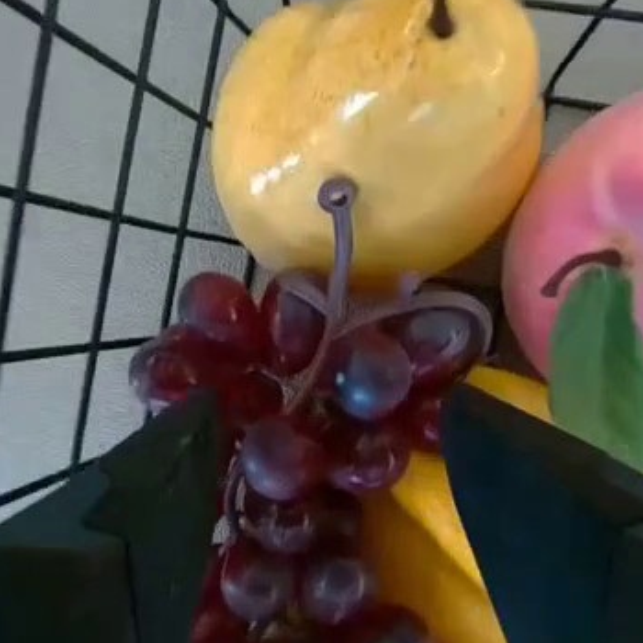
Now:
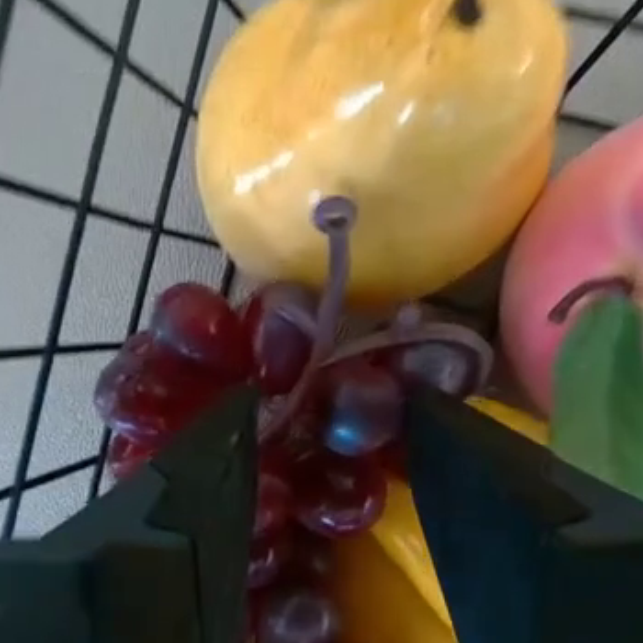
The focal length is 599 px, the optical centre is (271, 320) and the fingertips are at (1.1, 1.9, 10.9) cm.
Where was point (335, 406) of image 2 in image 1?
[350, 373]
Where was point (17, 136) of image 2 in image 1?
[58, 160]
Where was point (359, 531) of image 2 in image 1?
[383, 488]
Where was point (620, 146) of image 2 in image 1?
[601, 128]
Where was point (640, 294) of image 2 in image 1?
[626, 266]
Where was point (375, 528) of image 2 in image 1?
[397, 487]
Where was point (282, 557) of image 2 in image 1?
[316, 521]
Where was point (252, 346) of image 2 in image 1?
[271, 331]
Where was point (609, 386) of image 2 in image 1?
[602, 353]
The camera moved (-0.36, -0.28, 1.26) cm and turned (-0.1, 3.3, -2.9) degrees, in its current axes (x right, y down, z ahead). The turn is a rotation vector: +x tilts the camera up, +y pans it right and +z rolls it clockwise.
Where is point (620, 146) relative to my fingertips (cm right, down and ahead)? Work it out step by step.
Same point in image 1: (601, 128)
Lens distortion: small
Without the rotation = (601, 128) rotated by (0.1, -3.3, 2.9) degrees = (566, 148)
Shift in x = 566 - 620 = -54 px
Pixels from centre = 566 - 271 = 295 px
Depth = (focal length * move right - pixels from centre * move ahead) / shift = (599 * (-0.36) - 295 * 1.26) / (-54) = (-215.64 - 371.7) / (-54) = -587.34 / (-54) = 10.9 cm
Right of the camera = (x - centre x) * depth / focal length = (620 - 271) * 10.9 / 599 = 6.4 cm
Down from the camera = (y - centre y) * depth / focal length = (146 - 320) * 10.9 / 599 = -3.2 cm
Offset = (right, down, depth) - fingertips = (6.4, -3.2, 10.9) - (1.1, 1.9, 10.9) = (5.3, -5.1, 0.0) cm
Between the fingers? no
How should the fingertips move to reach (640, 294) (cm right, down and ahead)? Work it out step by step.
Same point in image 1: (626, 266)
Lens distortion: small
Without the rotation = (626, 266) rotated by (0.1, -3.3, 2.9) degrees = (583, 283)
Shift in x = 583 - 640 = -57 px
Pixels from centre = 583 - 271 = 312 px
Depth = (focal length * move right - pixels from centre * move ahead) / shift = (599 * (-0.36) - 312 * 1.26) / (-57) = (-215.64 - 393.12) / (-57) = -608.76 / (-57) = 10.7 cm
Right of the camera = (x - centre x) * depth / focal length = (640 - 271) * 10.7 / 599 = 6.6 cm
Down from the camera = (y - centre y) * depth / focal length = (294 - 320) * 10.7 / 599 = -0.5 cm
Offset = (right, down, depth) - fingertips = (6.6, -0.5, 10.7) - (1.1, 1.9, 10.9) = (5.5, -2.4, -0.2) cm
Between the fingers? no
